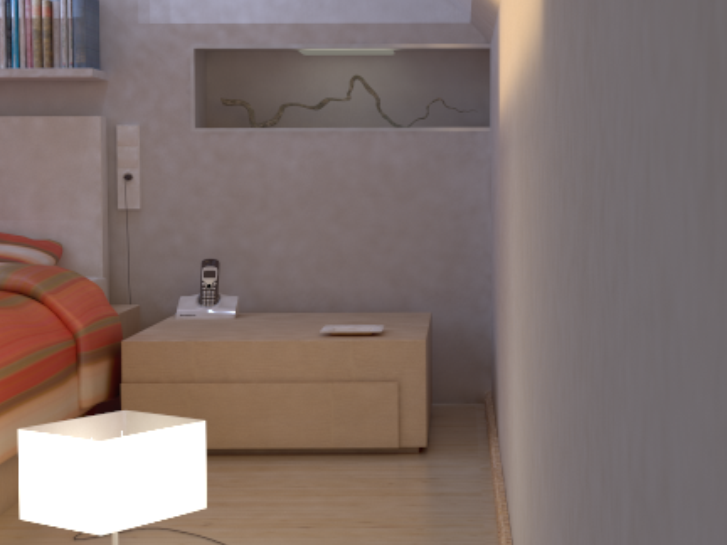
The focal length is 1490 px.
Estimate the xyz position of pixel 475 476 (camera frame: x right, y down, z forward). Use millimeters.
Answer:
(295, 537, 3917)

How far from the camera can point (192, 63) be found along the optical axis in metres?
5.14

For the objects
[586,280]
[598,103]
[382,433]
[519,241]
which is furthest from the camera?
[382,433]

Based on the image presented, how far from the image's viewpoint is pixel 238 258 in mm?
5177

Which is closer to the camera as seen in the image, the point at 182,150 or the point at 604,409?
the point at 604,409

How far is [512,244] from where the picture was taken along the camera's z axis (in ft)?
9.72

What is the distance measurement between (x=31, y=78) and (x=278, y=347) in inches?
56.8

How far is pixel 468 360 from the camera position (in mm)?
5150

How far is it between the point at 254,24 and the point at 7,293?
1492 millimetres

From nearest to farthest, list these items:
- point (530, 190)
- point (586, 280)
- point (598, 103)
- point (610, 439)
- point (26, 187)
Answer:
point (610, 439)
point (598, 103)
point (586, 280)
point (530, 190)
point (26, 187)

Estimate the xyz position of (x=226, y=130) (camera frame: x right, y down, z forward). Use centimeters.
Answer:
(-47, -49, 515)

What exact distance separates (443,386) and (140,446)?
2520 millimetres

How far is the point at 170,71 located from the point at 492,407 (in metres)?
1.60

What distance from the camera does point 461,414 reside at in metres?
4.92

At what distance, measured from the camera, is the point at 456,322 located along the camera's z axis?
5.14 metres

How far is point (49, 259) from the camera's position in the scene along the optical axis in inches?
195

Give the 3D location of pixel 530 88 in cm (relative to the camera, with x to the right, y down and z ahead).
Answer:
(24, -27, 215)

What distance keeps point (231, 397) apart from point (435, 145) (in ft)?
4.33

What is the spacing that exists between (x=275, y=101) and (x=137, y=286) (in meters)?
0.84

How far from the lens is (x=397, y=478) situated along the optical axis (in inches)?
154

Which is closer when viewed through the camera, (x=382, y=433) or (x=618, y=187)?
(x=618, y=187)

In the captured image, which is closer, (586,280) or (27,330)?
(586,280)

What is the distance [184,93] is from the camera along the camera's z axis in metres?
5.15
